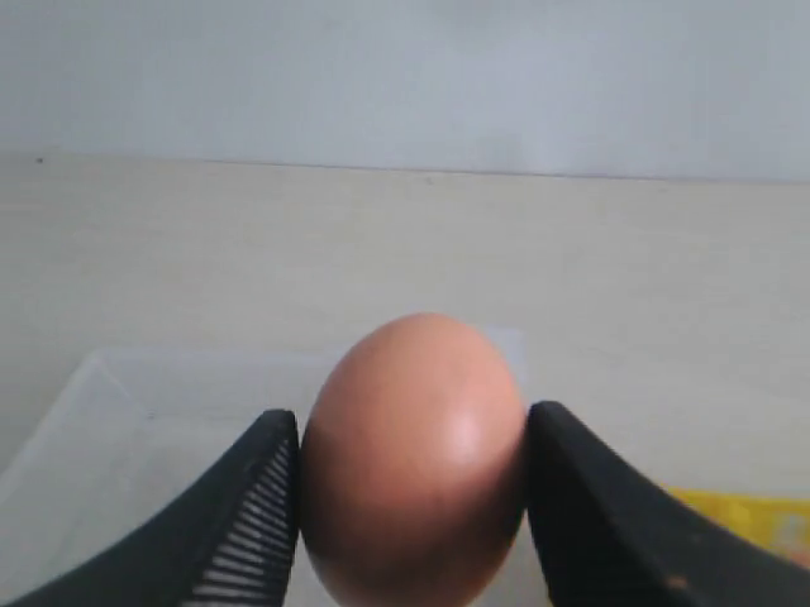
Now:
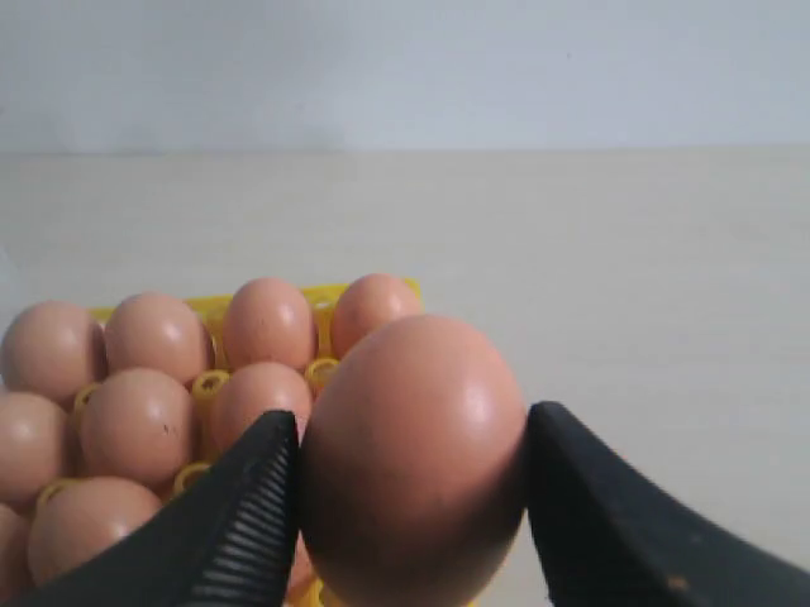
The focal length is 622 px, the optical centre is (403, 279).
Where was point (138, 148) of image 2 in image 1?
[596, 179]
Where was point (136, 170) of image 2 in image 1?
[603, 214]
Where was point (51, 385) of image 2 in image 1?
out of view
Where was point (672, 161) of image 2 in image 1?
out of view
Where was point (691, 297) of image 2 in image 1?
out of view
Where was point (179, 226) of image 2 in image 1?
[691, 317]
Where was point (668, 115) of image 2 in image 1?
out of view
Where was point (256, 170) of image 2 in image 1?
[771, 224]
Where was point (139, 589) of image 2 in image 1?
on the gripper
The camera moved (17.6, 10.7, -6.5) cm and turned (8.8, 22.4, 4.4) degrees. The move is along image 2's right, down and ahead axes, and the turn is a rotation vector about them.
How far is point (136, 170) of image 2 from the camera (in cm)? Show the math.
Same point in image 1: (603, 214)
Lens distortion: small
With the camera's turn undone = (603, 214) rotated by (-8.8, -22.4, -4.4) degrees = (351, 306)
Shift in x = 351 - 136 = 215 px
Pixels from centre = 351 - 403 = -52 px
Depth = (focal length × move right - pixels from centre × move ahead) / shift = (622 × 17.6 - (-52) × (-6.5)) / 215 = (10947.2 - 338) / 215 = 10609.2 / 215 = 49.3 cm
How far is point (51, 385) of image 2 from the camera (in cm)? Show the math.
Same point in image 1: out of view, so can't triangulate
Depth ≈ 25.3 cm
